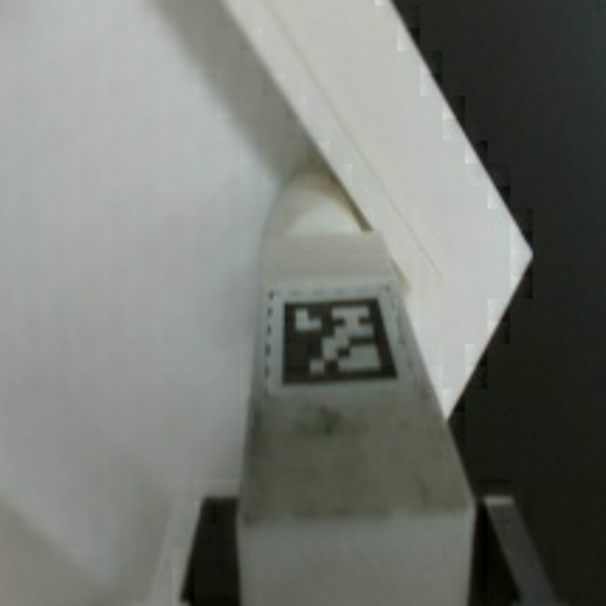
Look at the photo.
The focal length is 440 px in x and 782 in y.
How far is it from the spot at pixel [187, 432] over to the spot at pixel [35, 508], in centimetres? About 5.5 centimetres, straight-line.
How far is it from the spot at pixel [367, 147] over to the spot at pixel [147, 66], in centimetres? About 6.8 centimetres, straight-line.
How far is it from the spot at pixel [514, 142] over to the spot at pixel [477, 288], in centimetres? About 4.2 centimetres, straight-line.
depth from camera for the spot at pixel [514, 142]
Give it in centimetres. 15.3 centimetres from the camera.
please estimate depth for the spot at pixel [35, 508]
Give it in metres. Maybe 0.160 metres.
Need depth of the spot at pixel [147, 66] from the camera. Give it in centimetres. About 13.5 centimetres from the camera.
